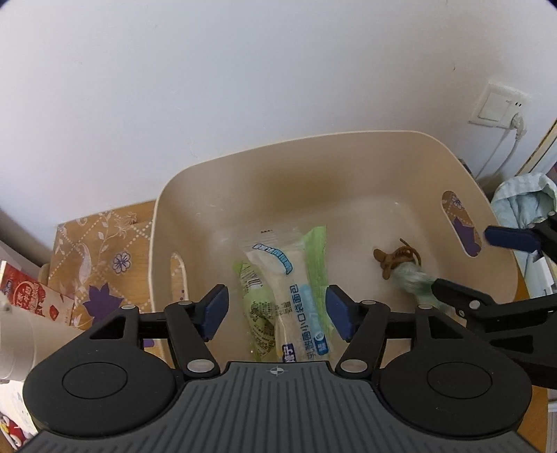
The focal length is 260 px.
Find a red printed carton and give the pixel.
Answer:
(24, 296)

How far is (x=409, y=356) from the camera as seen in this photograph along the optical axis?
0.201 feet

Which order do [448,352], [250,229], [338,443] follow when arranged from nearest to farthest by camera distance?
[338,443] → [448,352] → [250,229]

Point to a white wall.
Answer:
(243, 70)

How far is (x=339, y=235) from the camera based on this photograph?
0.29 meters

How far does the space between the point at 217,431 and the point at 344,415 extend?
0.03 m

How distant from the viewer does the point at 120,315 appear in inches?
3.24

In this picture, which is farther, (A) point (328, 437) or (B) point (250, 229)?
(B) point (250, 229)

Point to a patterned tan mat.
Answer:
(101, 251)

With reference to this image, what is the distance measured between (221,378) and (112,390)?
29mm

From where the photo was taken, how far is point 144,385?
0.160ft

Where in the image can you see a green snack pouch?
(315, 258)

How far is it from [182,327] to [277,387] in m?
0.04

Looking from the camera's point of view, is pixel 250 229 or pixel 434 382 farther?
pixel 250 229

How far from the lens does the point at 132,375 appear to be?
0.168 feet

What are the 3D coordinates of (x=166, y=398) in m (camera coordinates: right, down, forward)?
(-0.027, 0.038, 0.047)

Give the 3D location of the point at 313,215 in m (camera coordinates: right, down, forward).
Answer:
(0.036, -0.023, 0.298)

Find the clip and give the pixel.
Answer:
(395,260)

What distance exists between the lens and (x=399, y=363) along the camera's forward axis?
0.06 meters

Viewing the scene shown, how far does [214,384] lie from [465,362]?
0.07 meters

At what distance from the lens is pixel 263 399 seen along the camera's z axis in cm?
5.0

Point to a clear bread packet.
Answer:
(292, 289)

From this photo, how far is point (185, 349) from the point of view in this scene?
0.07 m
